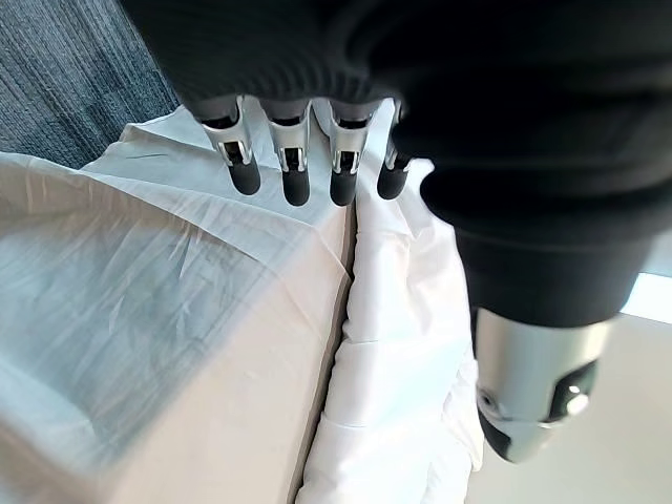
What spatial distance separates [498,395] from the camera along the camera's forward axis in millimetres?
79

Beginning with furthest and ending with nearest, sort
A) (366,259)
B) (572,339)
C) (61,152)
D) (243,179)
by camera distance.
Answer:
(61,152) > (366,259) > (243,179) > (572,339)

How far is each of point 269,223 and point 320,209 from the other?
5.4cm

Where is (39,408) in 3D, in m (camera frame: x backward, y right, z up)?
(-0.231, -0.214, -0.097)

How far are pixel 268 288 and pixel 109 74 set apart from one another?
21.97 inches

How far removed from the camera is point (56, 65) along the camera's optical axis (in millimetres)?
512

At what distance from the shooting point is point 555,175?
5.0cm

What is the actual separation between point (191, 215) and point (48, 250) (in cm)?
14.2

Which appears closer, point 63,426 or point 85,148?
point 63,426

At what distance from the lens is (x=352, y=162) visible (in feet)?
0.530

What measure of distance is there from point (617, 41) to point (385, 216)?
0.345 metres

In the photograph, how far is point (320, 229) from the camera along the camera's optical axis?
13.06 inches

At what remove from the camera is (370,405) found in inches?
15.30

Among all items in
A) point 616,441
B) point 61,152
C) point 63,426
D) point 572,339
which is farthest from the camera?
point 616,441

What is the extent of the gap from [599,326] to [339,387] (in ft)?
1.169

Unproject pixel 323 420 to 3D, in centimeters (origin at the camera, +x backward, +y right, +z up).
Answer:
(-39.0, -2.3, -17.7)

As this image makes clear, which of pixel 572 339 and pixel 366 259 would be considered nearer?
pixel 572 339

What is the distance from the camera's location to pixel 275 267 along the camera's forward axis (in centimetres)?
30.2

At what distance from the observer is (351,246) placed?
1.293 feet

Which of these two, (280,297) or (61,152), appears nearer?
(280,297)

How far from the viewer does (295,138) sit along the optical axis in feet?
0.470

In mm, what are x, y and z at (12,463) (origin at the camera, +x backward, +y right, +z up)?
(-216, -223, -130)

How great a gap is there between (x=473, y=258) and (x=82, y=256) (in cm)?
36.7
